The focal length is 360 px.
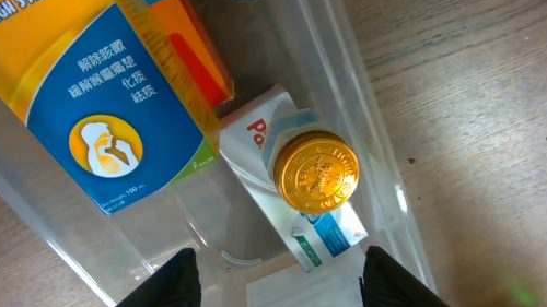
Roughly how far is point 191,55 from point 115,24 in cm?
5.0

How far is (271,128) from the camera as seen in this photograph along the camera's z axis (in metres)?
0.202

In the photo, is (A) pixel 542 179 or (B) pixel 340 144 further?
(A) pixel 542 179

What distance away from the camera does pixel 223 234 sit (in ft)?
0.869

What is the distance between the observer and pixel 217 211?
0.839ft

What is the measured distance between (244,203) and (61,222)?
0.405ft

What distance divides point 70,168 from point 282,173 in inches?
3.38

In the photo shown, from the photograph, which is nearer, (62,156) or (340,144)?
(62,156)

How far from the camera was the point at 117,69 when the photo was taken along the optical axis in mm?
125

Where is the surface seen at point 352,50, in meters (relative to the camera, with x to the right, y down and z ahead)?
(0.050, -0.065, 0.220)

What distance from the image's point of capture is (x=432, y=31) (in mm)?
221

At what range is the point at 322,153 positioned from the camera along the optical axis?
160 mm

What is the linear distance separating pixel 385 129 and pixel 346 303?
0.118 metres

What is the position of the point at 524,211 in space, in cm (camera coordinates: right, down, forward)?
(21.3, 4.9, 29.4)

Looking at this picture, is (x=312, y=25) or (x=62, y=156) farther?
(x=312, y=25)

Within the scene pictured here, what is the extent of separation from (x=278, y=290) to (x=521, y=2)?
10.00 inches

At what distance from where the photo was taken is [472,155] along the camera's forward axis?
10.40 inches

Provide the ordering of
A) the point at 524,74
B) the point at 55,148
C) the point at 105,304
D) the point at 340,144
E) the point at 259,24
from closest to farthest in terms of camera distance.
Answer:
the point at 55,148, the point at 340,144, the point at 259,24, the point at 524,74, the point at 105,304

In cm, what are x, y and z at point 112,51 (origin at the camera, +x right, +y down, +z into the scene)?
(-5.6, -3.5, 12.2)

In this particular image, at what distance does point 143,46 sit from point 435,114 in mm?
201

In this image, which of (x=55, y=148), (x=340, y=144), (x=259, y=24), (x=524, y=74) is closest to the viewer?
(x=55, y=148)

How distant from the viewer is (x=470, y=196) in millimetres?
280

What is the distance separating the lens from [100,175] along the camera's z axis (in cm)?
14.3
